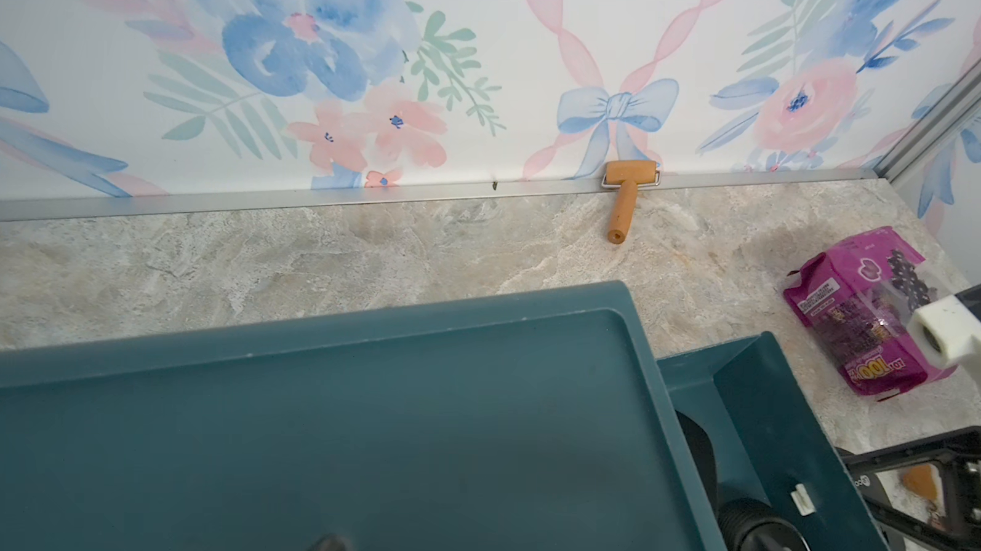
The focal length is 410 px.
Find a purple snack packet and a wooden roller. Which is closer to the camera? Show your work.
Purple snack packet: pixel (858, 289), depth: about 40.7 cm
Wooden roller: pixel (628, 174), depth: about 49.7 cm
Compare the depths: 40.7 < 49.7
Closer: purple snack packet
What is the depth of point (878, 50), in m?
0.495
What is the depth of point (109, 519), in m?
0.093
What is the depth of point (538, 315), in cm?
13.6
